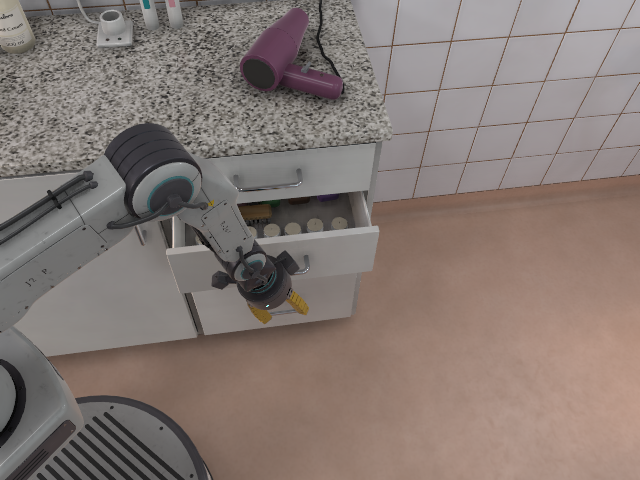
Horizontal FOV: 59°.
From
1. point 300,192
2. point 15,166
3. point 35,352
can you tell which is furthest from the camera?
point 300,192

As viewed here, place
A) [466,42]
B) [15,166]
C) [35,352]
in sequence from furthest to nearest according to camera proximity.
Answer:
[466,42]
[15,166]
[35,352]

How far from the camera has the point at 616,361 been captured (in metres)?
1.686

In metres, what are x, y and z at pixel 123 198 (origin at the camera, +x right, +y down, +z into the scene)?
(-0.212, -0.045, 0.610)

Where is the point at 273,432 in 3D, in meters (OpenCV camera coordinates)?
(-0.126, 0.523, 1.539)

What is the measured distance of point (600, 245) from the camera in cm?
193.3

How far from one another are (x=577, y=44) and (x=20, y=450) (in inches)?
60.34

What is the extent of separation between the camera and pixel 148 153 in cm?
60.8

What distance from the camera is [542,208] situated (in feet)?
6.634

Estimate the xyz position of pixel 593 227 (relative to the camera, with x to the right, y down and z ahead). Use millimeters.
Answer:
(955, -44, 1978)

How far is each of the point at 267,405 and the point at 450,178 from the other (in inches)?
36.56

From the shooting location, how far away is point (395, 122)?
1.628m

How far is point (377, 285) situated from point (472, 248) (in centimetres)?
36.3

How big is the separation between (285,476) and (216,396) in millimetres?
292

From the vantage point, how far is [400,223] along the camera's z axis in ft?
6.453

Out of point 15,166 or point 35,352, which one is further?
point 15,166

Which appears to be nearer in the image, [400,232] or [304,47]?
[304,47]

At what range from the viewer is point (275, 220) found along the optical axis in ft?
4.208

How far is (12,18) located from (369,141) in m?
0.717

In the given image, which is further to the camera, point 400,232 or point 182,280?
point 400,232

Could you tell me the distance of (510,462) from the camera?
4.950 ft

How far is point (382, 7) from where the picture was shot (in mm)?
1321

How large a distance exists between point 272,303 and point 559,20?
1055mm
